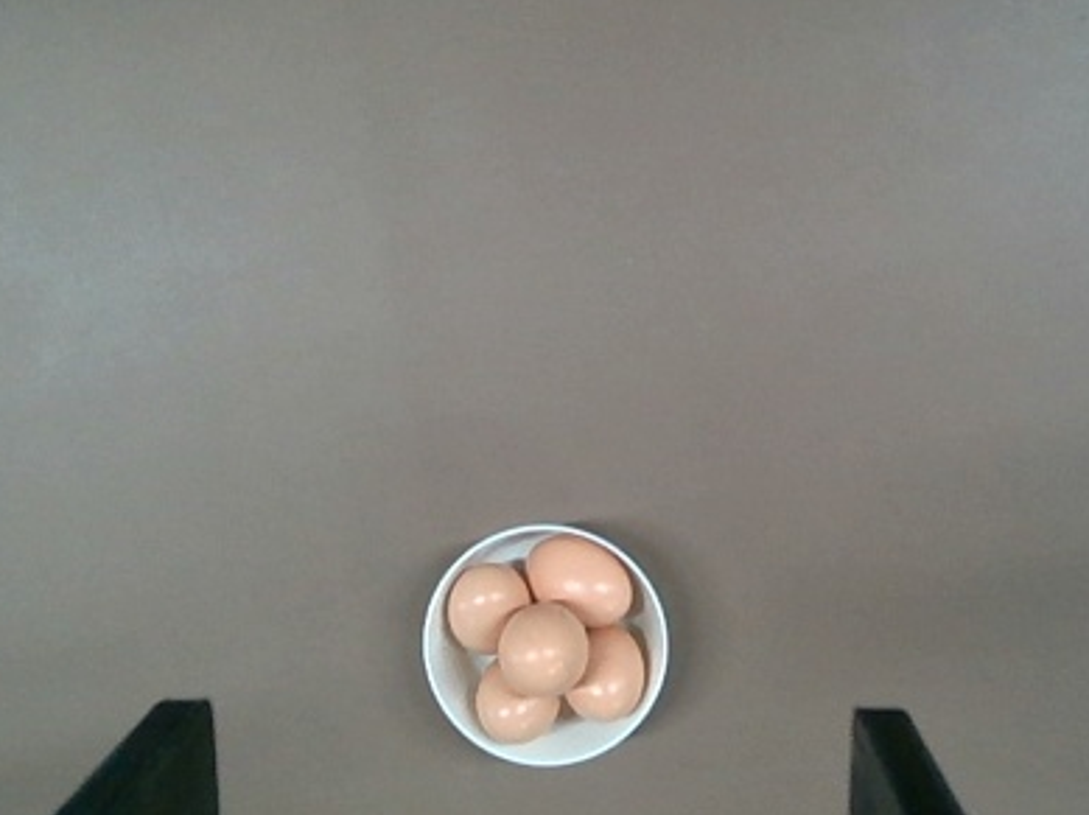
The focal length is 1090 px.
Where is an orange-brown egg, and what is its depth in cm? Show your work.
Position in the image: (611, 684)
Edges: (596, 718), (626, 630)
Size in pixels = √((626 − 596)² + (718 − 630)²) = 93 px
Physical size ≈ 4.3 cm
Distance = focal length × physical size ÷ size in pixels = 1090 × 4.3 ÷ 93 = 50.4 cm
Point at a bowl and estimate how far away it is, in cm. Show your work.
Position in the image: (454, 667)
Edges: (424, 645), (667, 645)
Size in pixels = 667 − 424 = 243 px
Physical size ≈ 12.1 cm
Distance = focal length × physical size ÷ size in pixels = 1090 × 12.1 ÷ 243 = 54.3 cm
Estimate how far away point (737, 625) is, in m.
0.57
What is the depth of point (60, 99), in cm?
56.7
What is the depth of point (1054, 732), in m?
0.57
